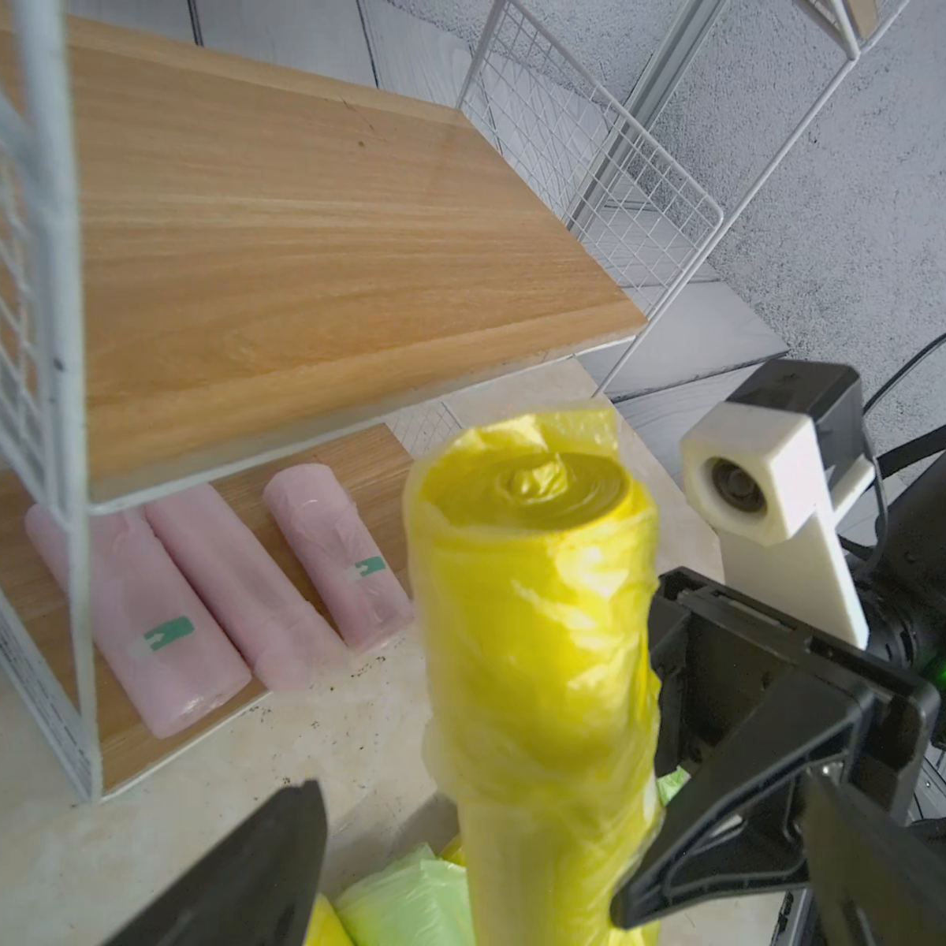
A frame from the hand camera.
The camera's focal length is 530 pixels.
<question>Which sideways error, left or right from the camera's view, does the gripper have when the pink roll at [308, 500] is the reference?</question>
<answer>Right</answer>
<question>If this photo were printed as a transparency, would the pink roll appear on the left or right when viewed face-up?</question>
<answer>Left</answer>
